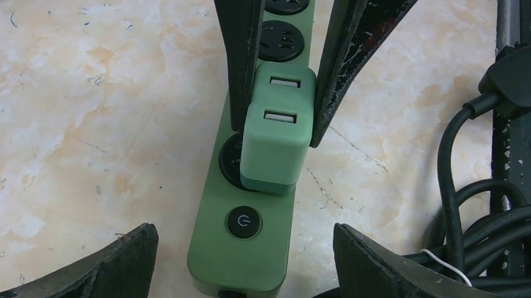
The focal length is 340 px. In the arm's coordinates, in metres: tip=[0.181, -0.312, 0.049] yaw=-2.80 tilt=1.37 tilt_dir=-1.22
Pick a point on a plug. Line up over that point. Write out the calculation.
Plug: pixel (273, 134)
Where the gripper would land: (244, 237)
Gap right in the image ≈ 0.012 m
Gap up in the image ≈ 0.022 m
Image right, in the arm's axes = (cos(yaw), sin(yaw)) = (cos(-2.80), sin(-2.80)) = (-0.942, -0.335)
Image up, in the arm's axes = (-sin(yaw), cos(yaw)) = (0.335, -0.942)
Move = gap right · image right + gap up · image up = 0.012 · (-0.942, -0.335) + 0.022 · (0.335, -0.942) = (-0.004, -0.025) m
New position = tip + move = (0.181, -0.312) + (-0.004, -0.025) = (0.177, -0.337) m
Distance to move = √((-0.004)² + (-0.025)²) = 0.025 m
Lined up already (within 0.02 m)? 0.025 ≥ 0.02, so no
